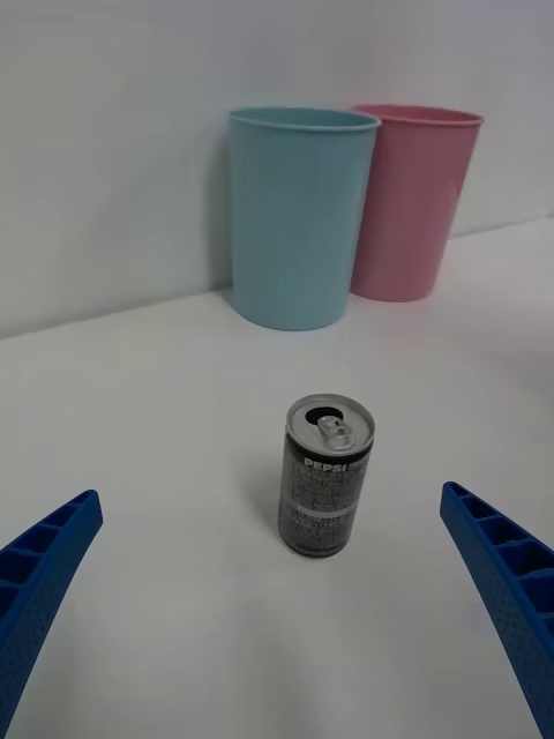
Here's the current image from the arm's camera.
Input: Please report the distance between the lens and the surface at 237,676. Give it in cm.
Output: 24.5 centimeters.
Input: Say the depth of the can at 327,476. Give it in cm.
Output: 25.7 centimeters.
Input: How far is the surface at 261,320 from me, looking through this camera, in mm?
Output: 552 millimeters.
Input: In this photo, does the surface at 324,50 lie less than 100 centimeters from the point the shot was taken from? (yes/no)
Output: Yes.
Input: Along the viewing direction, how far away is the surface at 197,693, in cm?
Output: 23.8 centimeters.
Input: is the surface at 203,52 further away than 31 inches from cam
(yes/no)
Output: No.
